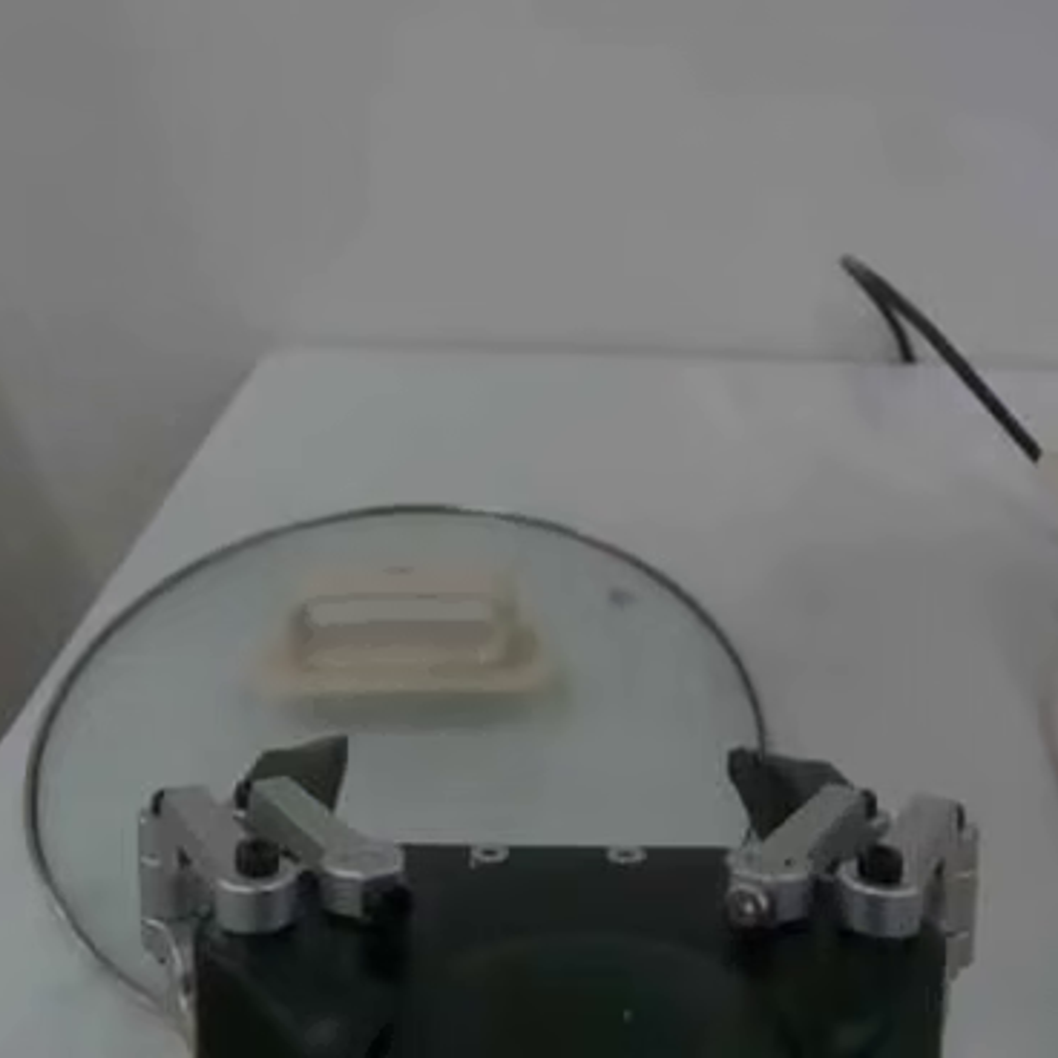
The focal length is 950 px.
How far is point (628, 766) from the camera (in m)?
0.349
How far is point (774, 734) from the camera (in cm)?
37.2
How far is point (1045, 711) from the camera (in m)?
0.382
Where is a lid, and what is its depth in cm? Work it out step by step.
Location: (579, 763)
Edge pixels: (28, 811), (720, 630)
Span in pixels = sqrt((720 - 28)^2 + (811 - 630)^2) = 715 px
True span ≈ 28.1 cm
Depth = focal length * true span / span in pixels = 950 * 28.1 / 715 = 37.3 cm
